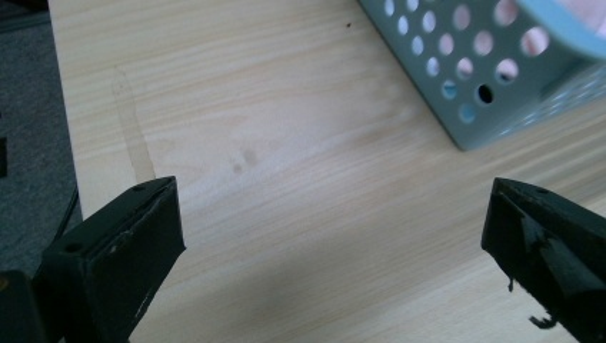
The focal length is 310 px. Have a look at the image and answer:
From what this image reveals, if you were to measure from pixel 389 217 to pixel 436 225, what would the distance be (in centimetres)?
2.3

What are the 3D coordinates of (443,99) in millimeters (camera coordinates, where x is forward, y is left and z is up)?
(160, -73, 38)

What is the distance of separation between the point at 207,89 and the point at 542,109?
163 mm

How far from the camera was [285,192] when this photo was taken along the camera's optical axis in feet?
0.511

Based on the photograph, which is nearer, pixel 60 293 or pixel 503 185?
pixel 60 293

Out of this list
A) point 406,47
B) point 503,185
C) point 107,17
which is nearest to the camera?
point 503,185

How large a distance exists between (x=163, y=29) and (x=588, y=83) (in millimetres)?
214

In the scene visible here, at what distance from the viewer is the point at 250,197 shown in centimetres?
15.4

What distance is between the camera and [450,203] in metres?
0.156

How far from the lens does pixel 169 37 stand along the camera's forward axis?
18.9 centimetres

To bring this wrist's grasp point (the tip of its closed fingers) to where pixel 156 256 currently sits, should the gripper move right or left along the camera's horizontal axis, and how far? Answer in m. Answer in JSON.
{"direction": "left", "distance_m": 0.046}

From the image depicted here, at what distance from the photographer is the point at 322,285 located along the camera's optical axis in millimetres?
141

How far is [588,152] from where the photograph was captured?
0.170m

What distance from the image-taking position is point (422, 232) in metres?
0.151

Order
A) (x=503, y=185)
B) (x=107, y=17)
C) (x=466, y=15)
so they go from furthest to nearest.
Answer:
1. (x=107, y=17)
2. (x=466, y=15)
3. (x=503, y=185)

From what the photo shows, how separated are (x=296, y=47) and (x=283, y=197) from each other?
95mm

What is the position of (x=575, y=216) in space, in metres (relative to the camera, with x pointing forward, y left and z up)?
(0.065, -0.058, -0.009)

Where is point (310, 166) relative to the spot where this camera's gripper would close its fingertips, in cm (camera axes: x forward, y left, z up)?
(4.7, 0.6, 1.0)

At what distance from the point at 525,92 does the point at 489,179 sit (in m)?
0.060

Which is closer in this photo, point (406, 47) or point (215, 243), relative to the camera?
point (215, 243)

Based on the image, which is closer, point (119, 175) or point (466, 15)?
point (466, 15)

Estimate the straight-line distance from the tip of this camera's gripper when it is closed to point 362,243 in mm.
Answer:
47

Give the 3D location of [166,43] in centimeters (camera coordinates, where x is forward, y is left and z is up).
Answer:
(18.7, 8.3, 7.8)

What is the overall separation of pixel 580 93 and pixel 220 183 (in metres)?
0.167

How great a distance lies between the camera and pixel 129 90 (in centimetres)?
17.4

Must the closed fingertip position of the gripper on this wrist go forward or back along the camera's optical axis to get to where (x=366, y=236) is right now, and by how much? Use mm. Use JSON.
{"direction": "forward", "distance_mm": 36}

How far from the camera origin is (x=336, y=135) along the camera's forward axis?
168 millimetres
